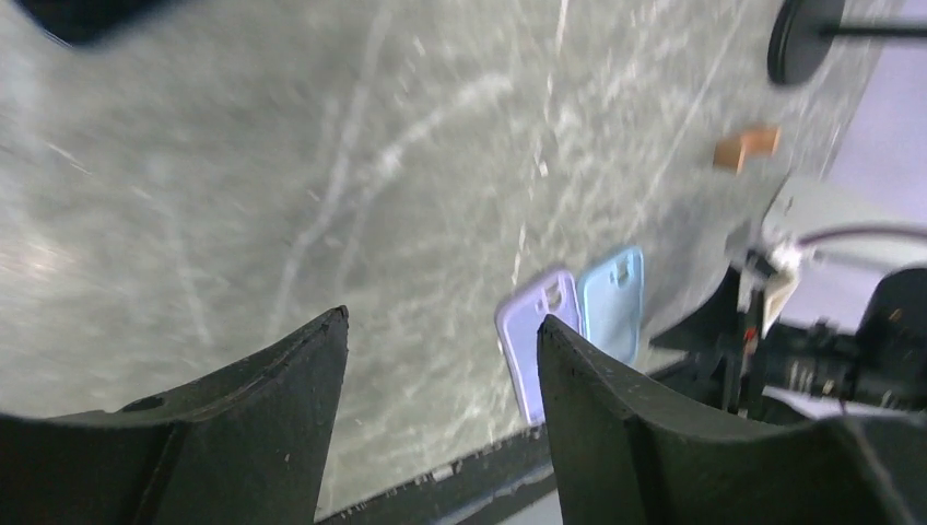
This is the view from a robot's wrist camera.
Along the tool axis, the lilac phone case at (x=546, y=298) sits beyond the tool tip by 14.5 cm.
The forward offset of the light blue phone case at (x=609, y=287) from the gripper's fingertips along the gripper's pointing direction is 18.4 cm.
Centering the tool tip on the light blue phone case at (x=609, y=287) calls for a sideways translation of 14.2 cm right.
